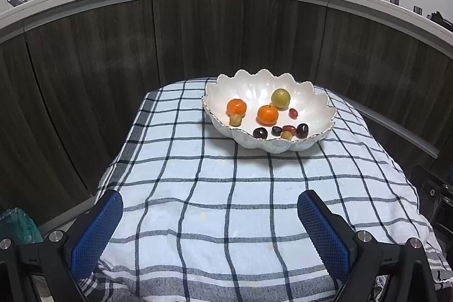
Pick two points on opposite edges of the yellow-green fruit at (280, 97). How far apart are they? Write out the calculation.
Real span ≈ 5.1 cm
Opposite edges: (280, 88), (280, 110)
Apparent span = 110 - 88 = 22 px
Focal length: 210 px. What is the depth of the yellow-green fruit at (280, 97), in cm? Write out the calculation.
Depth = focal length * real span / apparent span = 210 * 5.1 / 22 = 48.7 cm
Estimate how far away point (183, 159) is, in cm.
37.1
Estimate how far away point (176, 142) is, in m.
0.407
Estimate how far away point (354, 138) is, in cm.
40.2
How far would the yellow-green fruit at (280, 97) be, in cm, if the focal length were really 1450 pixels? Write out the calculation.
Depth = focal length * real span / apparent span = 1450 * 5.1 / 22 = 336.1 cm
